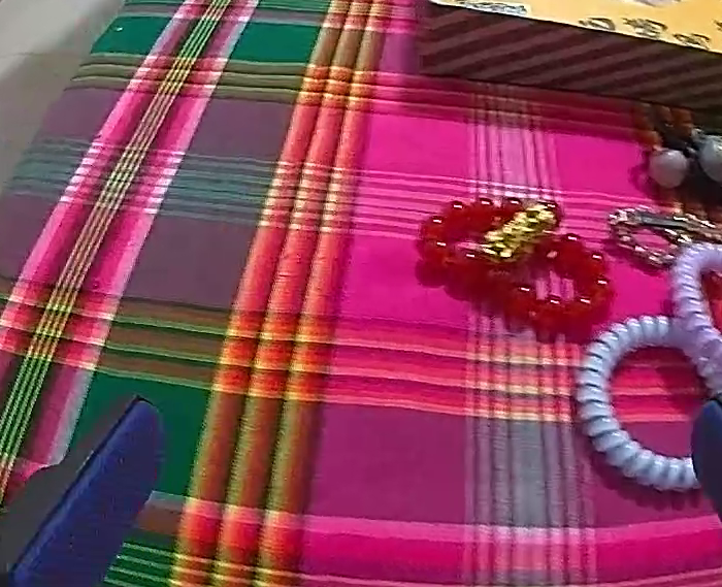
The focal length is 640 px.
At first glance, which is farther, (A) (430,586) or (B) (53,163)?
(B) (53,163)

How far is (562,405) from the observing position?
0.561ft

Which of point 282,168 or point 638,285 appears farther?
point 282,168

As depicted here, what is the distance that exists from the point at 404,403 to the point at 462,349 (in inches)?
0.98

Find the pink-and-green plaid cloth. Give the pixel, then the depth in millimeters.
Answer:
[253,317], 187 millimeters

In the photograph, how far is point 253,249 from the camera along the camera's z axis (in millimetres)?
202

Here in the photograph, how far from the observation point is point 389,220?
8.26 inches

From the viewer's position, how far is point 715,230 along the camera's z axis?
0.20 m

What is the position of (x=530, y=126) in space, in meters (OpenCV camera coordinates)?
(0.068, -0.067, 0.242)

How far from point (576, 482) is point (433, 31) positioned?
0.587 ft

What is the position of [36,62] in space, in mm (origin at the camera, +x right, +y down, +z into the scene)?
(-683, -448, 1125)

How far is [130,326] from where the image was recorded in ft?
0.60

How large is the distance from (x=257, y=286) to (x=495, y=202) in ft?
0.29

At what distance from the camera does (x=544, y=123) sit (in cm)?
24.3

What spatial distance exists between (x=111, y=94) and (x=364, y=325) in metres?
0.15

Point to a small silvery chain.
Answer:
[655, 234]

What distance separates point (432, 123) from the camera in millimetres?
241

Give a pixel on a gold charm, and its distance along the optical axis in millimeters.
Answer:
(520, 230), 185 millimeters

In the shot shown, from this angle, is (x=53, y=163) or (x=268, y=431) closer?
(x=268, y=431)

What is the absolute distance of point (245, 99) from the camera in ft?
0.81
